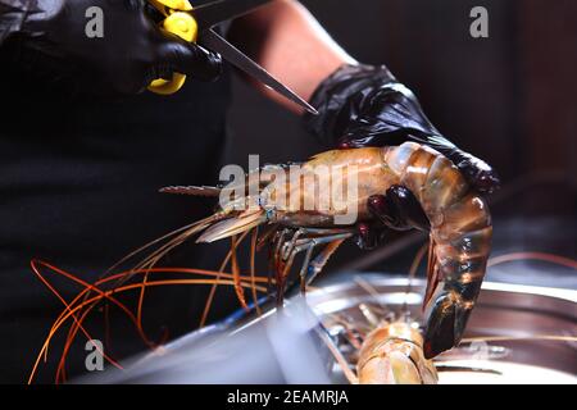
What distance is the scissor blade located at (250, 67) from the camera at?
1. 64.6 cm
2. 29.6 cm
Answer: 1
